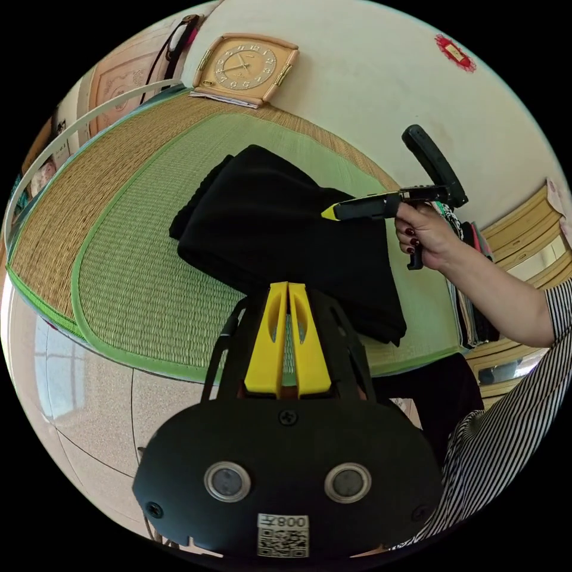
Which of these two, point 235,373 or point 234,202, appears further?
point 234,202

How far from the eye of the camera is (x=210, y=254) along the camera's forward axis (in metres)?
0.160

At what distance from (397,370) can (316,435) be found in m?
0.328

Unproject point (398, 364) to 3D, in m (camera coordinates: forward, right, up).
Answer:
(0.277, 0.221, -0.147)

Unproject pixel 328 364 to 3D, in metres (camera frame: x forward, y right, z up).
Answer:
(0.071, 0.018, -0.033)

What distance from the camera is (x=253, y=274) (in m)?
0.177

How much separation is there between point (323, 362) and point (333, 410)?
24 millimetres

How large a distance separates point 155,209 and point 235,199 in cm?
12.3

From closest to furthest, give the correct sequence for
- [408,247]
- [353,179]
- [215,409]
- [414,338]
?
1. [215,409]
2. [408,247]
3. [414,338]
4. [353,179]

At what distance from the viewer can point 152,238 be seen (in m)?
0.162

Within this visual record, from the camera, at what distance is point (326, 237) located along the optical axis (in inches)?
9.54

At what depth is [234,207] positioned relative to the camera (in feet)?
0.576

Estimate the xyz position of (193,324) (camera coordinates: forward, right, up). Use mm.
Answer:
(161, -103, -35)

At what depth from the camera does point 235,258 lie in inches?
6.75

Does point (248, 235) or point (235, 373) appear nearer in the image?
point (235, 373)

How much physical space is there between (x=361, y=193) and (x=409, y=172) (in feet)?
2.161

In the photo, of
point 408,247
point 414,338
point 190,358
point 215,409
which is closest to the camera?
point 215,409

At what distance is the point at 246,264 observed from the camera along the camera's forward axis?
0.579 feet

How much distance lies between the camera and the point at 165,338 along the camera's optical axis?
141mm

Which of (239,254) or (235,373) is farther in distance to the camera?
(239,254)

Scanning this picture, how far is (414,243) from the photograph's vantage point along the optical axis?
0.199m

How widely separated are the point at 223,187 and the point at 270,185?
0.227ft

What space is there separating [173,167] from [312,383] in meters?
0.366
